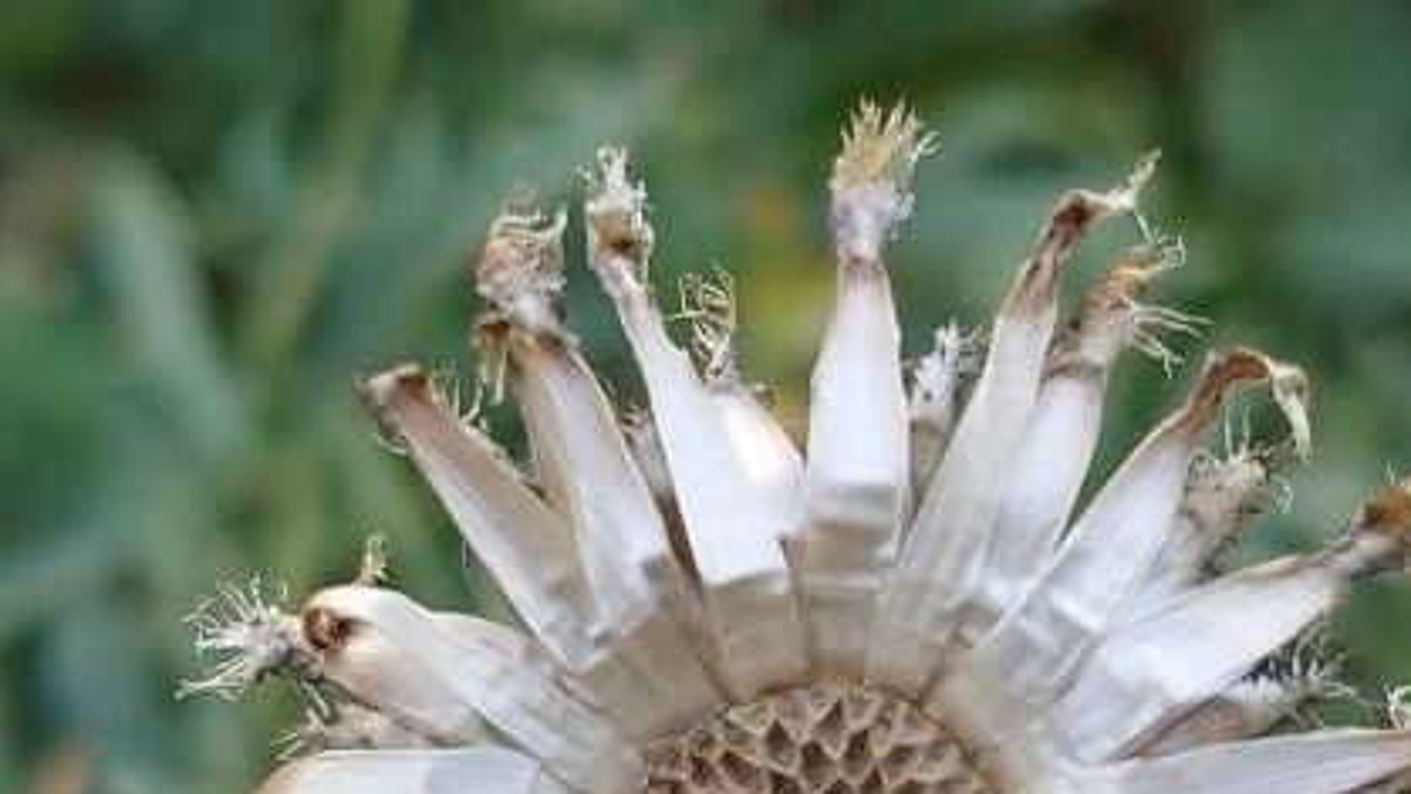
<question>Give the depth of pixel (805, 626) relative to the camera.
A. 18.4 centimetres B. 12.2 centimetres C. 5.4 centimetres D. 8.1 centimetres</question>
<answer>B</answer>
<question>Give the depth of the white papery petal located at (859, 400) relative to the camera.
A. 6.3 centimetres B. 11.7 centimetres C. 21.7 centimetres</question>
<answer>B</answer>
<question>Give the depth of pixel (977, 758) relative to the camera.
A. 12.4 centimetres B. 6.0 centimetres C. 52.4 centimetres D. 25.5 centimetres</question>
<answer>A</answer>
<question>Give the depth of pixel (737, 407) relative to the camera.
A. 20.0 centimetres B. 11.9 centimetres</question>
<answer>B</answer>
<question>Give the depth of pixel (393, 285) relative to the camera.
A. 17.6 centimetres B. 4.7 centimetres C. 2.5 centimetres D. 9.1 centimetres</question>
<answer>A</answer>
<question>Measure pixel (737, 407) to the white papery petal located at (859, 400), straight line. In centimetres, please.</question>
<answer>0.4 centimetres</answer>
